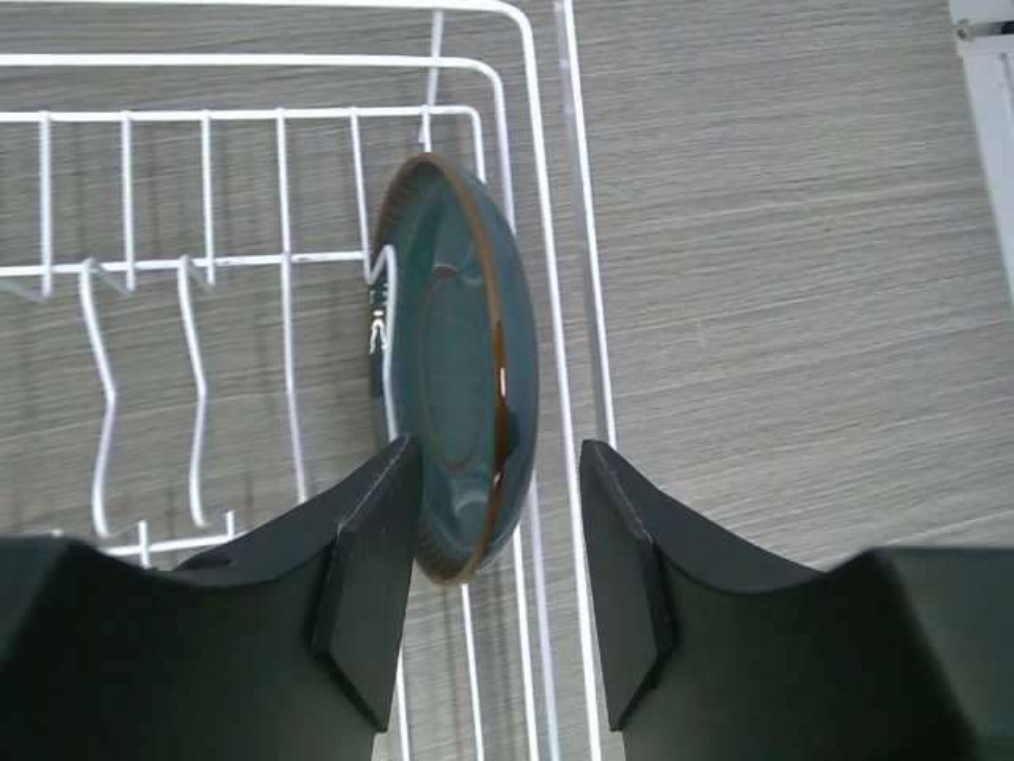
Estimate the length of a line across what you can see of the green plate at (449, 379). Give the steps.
Physical span ≈ 12.5 cm
Opposite edges: (453, 162), (453, 582)
Apparent span = 582 − 162 = 420 px
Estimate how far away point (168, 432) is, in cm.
25.8
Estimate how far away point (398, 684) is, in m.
0.27
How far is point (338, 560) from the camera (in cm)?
8.2
